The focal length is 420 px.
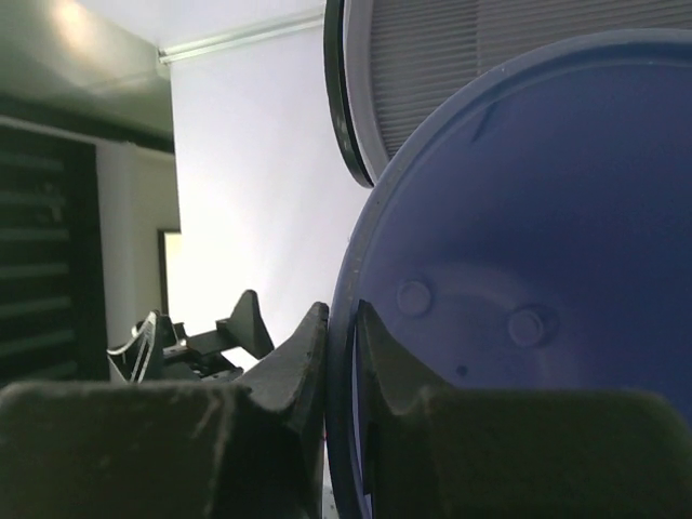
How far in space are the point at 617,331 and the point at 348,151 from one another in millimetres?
290

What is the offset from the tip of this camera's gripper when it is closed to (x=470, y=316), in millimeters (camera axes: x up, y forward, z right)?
(-4, 23, 52)

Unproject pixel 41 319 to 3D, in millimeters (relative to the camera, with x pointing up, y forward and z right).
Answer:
(-237, 1733, -1275)

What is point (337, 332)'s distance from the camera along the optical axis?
0.390ft

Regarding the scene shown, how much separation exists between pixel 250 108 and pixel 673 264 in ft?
2.867

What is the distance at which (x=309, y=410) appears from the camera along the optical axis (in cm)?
7.6

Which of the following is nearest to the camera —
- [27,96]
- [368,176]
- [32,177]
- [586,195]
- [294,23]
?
[586,195]

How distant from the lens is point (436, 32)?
32.1 centimetres

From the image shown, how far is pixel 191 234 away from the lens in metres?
0.993

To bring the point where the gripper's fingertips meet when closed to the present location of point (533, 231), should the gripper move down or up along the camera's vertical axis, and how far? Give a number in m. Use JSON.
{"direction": "up", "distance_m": 0.030}

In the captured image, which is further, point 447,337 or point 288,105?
point 288,105

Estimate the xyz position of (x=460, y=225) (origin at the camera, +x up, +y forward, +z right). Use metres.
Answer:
(0.015, 0.168, 0.045)

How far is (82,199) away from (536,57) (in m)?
2.111

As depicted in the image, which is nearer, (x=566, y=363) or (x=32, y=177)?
(x=566, y=363)

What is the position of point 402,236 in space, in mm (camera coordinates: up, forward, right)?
(10, 163, 21)

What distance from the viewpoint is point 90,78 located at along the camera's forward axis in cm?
127.8

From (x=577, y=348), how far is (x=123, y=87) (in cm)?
155.4

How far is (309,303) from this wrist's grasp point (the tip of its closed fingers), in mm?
742

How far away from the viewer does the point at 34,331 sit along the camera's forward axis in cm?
170.9

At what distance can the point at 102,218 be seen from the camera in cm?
190.5

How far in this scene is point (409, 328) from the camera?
16.8 cm

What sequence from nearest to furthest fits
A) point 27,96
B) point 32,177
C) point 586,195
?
point 586,195, point 27,96, point 32,177

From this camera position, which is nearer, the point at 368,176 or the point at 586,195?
the point at 586,195

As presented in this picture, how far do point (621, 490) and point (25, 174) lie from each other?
2.049m

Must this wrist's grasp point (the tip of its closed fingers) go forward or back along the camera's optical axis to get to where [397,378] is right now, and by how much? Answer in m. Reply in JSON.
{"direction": "back", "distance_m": 0.067}

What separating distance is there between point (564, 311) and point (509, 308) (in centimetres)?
2.4

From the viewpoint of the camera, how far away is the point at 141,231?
1.917 m
